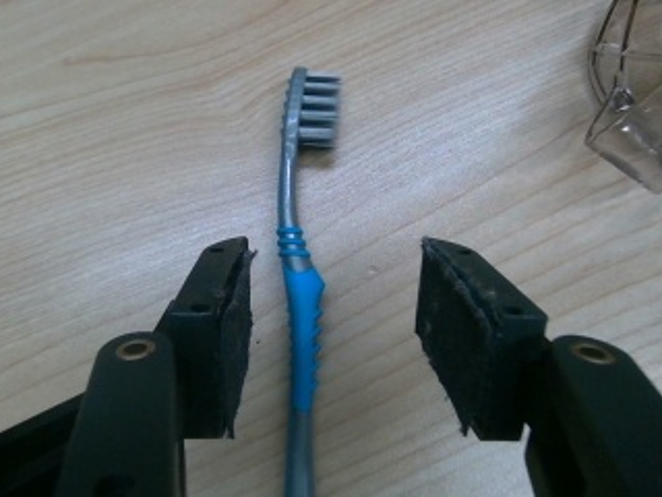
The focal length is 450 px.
Verify: the surface at (485, 448) has smaller depth from the camera than the surface at (212, 413). Write 1 for yes and 0 for no.
Answer: 0
Would you say the surface at (406, 408) or the surface at (187, 141) is farther from the camera?
Answer: the surface at (187, 141)
The surface at (40, 201) — depth? (in mm) No need to be exact.
Answer: approximately 141 millimeters
Judge whether the surface at (261, 228) lies more than 90 millimeters away from the camera. Write 1 for yes and 0 for no.
Answer: 1
Tell me the distance between the surface at (406, 408) and the surface at (485, 448). (in mm) No need to be exact.
Answer: approximately 23 millimeters
